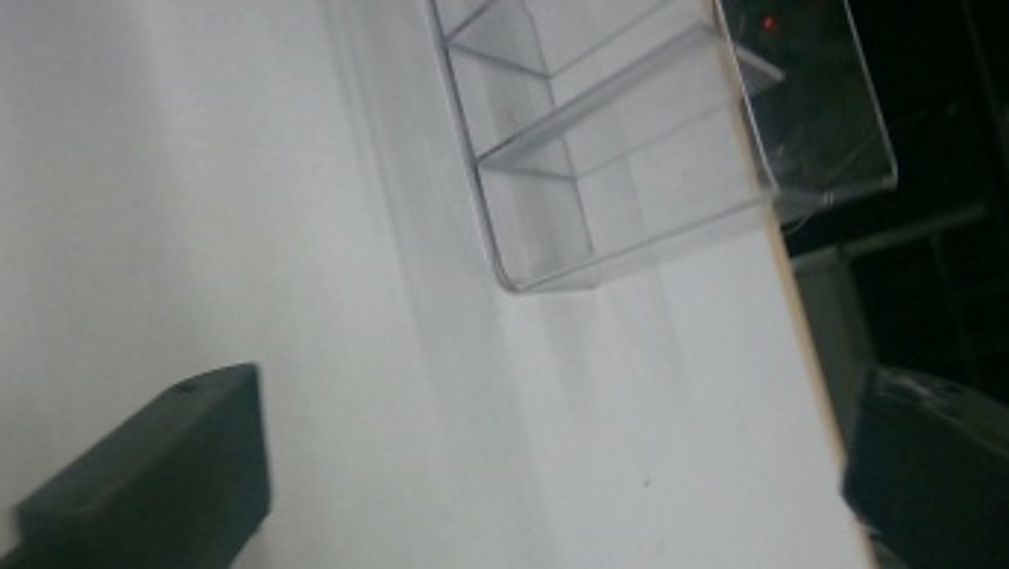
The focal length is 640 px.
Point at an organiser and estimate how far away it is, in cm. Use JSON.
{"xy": [661, 112], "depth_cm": 15.7}
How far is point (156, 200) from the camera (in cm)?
13.0
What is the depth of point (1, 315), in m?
0.107
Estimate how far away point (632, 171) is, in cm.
16.5
